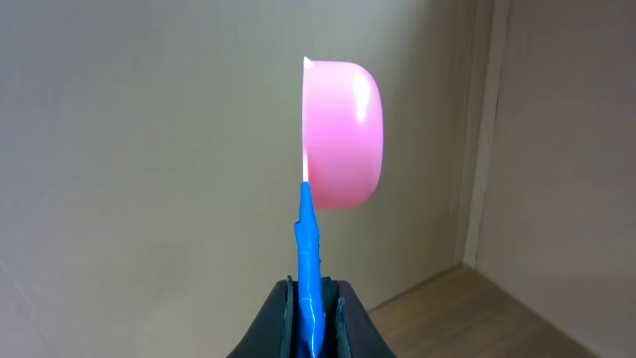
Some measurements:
Query: Estimate how far from the lens the spot at pixel column 508, row 299 is. Answer in inches.
Result: Approx. 26.9 in.
Query: How far away from the viewer does the spot at pixel column 600, row 173 sit (inches)?
Result: Approx. 18.7 in.
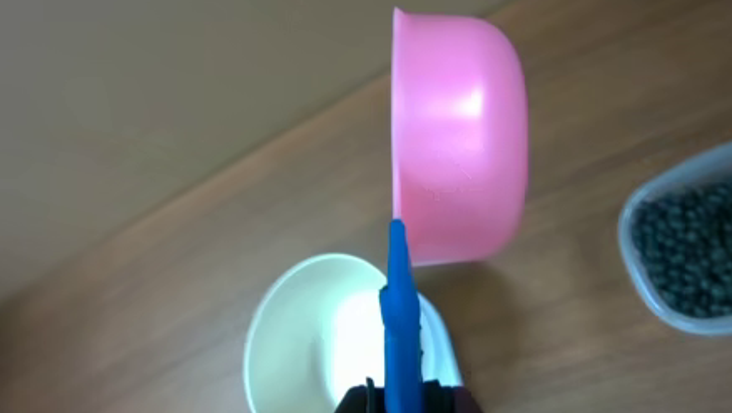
Query: Estimate how far from the lens the spot at pixel column 274, row 363 is. Answer in inches.
Result: Approx. 19.9 in.
Query: How far away from the viewer does the spot at pixel column 203, row 30 sit (inches)?
Result: Approx. 22.1 in.
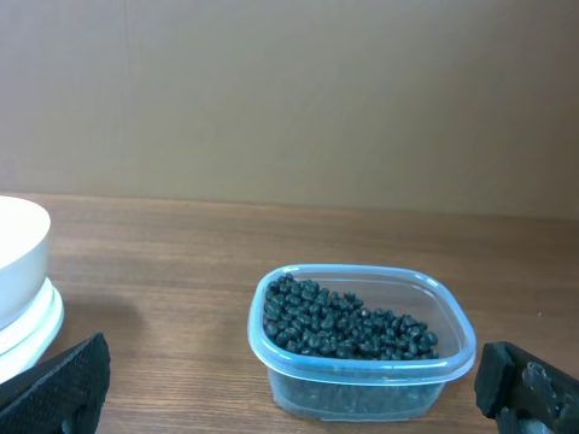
Query: Estimate how far from the lens the spot at pixel column 205, row 287 is. Answer in inches.
Result: Approx. 16.9 in.
Query: How far away from the viewer does the spot at pixel column 425, row 362 sit (inches)?
Result: Approx. 9.8 in.
